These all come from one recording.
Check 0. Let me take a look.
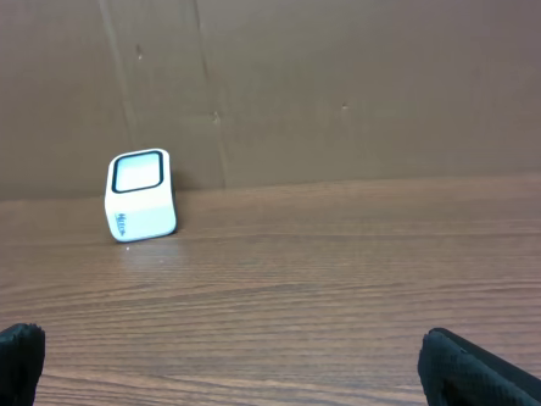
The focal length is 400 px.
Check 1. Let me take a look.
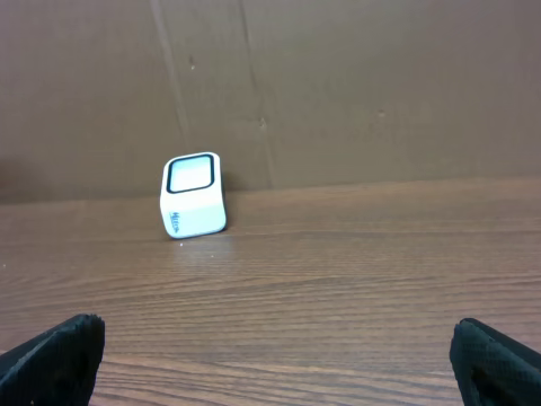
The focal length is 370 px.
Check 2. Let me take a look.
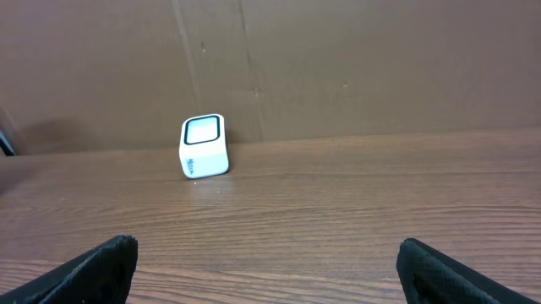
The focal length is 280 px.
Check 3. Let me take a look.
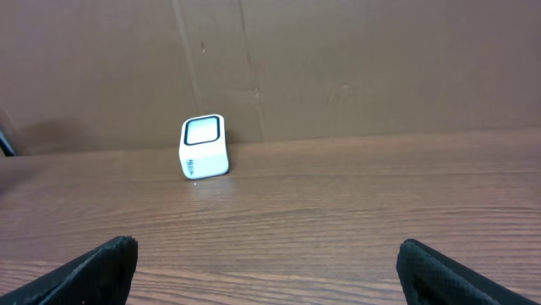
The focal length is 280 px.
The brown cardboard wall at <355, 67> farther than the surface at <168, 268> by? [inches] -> about 8.5 inches
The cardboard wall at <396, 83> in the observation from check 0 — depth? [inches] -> about 23.0 inches
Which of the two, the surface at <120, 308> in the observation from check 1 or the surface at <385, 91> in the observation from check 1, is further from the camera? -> the surface at <385, 91> in the observation from check 1
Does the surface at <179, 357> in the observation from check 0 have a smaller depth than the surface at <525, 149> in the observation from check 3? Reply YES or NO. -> YES
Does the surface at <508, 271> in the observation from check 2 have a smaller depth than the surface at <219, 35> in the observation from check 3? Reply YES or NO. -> YES
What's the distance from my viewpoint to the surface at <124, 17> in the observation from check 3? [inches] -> about 23.4 inches
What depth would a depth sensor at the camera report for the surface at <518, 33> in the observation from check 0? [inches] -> about 21.3 inches
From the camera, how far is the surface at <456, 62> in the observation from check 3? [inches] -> about 20.5 inches
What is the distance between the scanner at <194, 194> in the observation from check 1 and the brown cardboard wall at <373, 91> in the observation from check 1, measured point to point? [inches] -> about 12.4 inches
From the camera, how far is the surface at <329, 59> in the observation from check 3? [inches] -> about 22.0 inches
